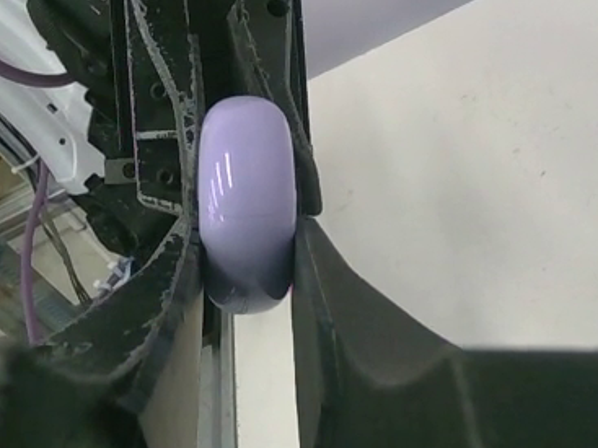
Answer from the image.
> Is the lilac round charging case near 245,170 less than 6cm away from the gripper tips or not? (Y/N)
Y
